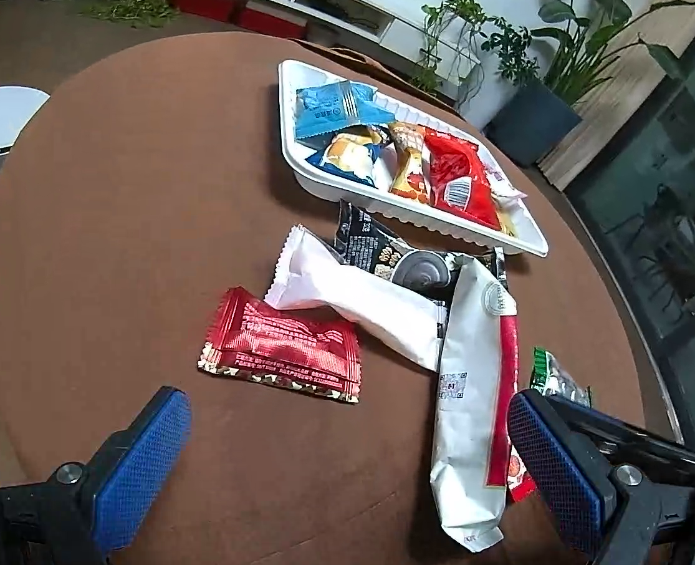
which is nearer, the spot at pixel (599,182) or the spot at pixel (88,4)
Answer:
Pretty sure it's the spot at pixel (88,4).
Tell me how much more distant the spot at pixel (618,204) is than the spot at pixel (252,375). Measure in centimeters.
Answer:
Something like 199.1 centimeters.
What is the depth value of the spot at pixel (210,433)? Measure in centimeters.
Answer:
Looks like 15.8 centimeters.
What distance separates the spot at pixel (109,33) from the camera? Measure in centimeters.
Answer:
Around 107.2 centimeters.
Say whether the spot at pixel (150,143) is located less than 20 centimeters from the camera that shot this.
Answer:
No
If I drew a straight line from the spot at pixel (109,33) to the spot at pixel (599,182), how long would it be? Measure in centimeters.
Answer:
Estimated: 300.6 centimeters.
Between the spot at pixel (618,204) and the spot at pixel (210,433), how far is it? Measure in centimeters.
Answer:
Estimated: 287.4 centimeters.
